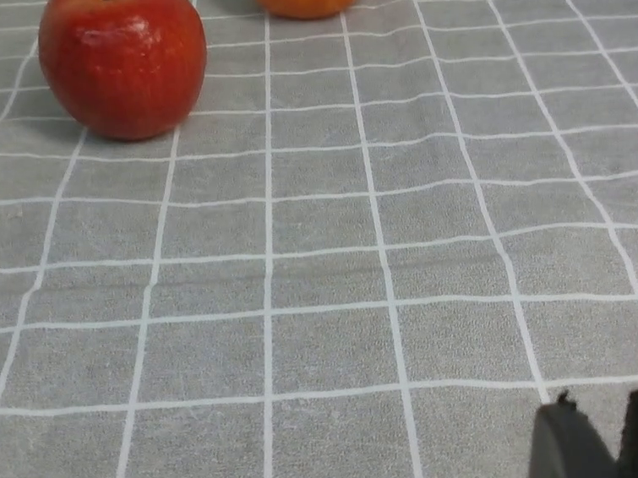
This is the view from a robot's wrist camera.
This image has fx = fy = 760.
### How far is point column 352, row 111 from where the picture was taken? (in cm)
Approx. 40.6 cm.

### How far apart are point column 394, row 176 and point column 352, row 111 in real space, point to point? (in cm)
Approx. 6.1 cm.

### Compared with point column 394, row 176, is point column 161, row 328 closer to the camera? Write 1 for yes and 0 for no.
1

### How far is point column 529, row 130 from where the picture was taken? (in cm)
Approx. 38.5 cm.

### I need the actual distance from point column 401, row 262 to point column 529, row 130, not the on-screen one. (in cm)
Approx. 11.8 cm.

